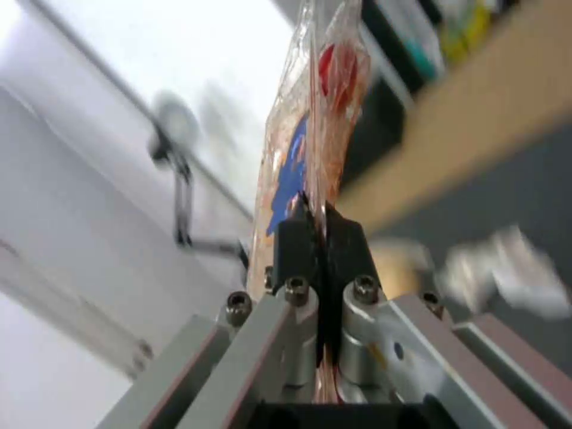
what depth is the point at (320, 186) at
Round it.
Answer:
0.14 m.
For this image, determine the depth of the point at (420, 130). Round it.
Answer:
0.62 m.
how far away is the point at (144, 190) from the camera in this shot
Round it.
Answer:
1.20 m.
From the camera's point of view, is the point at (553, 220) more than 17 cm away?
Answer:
Yes.
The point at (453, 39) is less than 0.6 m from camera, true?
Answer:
No.
